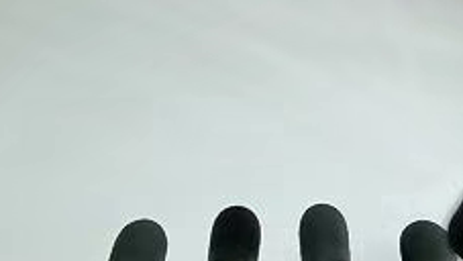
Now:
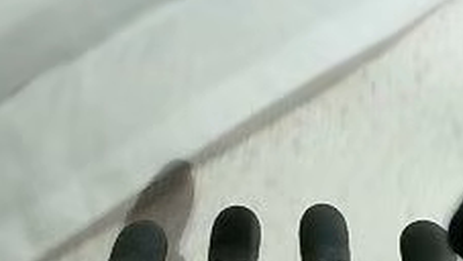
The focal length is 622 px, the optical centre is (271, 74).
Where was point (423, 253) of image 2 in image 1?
on the gripper
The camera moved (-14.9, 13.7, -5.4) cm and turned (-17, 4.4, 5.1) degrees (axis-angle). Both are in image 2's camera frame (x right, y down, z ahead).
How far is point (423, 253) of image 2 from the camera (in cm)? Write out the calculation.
Match in image 1: it moves with the camera, so can't triangulate
Depth by eye ≈ 12.5 cm
